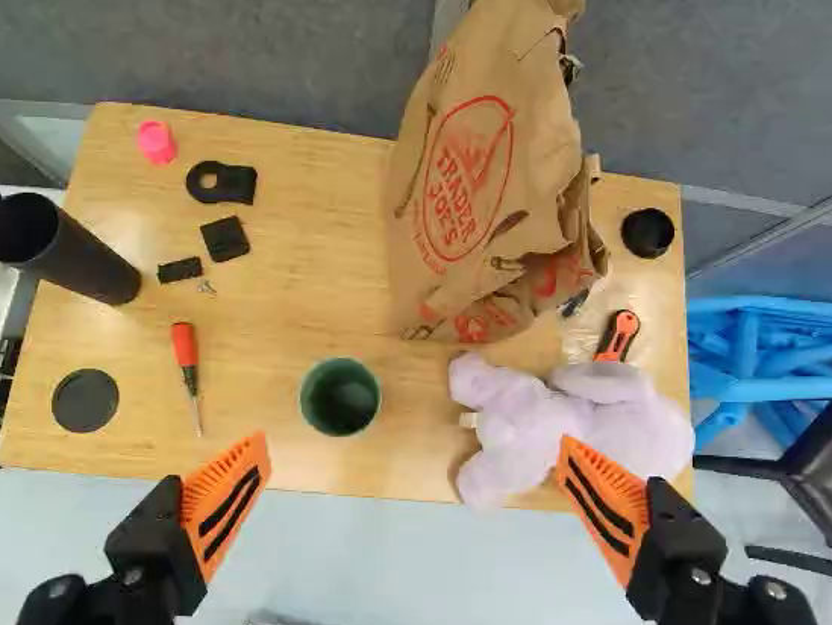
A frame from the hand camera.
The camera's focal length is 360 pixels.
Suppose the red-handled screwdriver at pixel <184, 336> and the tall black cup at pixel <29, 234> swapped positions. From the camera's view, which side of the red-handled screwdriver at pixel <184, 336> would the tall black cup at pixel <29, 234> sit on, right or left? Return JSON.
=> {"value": "right"}
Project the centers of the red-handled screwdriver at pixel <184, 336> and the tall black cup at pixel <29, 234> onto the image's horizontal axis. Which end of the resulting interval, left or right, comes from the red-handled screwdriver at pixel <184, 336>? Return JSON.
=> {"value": "right"}
